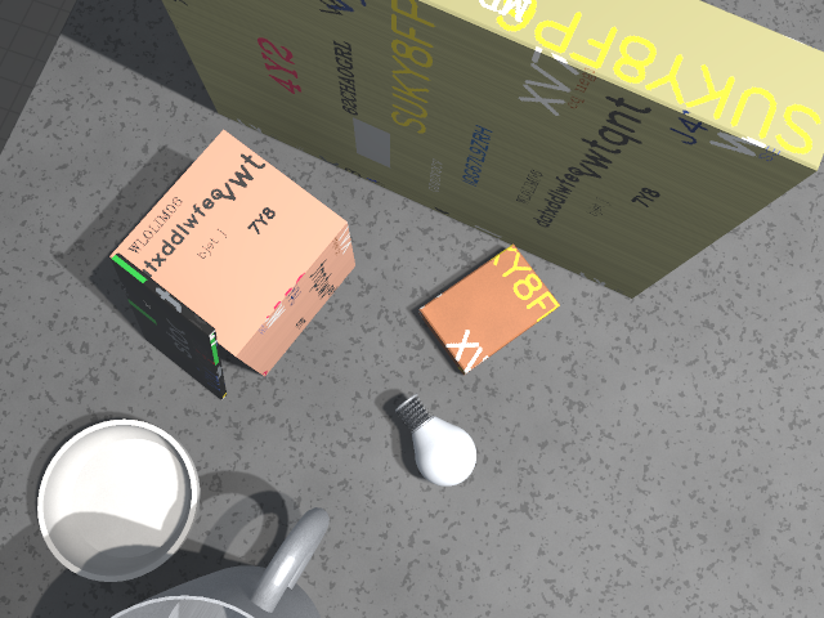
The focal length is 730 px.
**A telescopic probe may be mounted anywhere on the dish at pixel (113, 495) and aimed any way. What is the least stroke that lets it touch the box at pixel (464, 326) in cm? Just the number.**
12.8

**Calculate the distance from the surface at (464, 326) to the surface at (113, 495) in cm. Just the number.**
18.4

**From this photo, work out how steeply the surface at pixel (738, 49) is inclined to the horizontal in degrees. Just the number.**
0

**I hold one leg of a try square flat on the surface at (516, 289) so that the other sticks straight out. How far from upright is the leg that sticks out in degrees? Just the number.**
0

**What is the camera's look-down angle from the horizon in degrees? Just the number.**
78

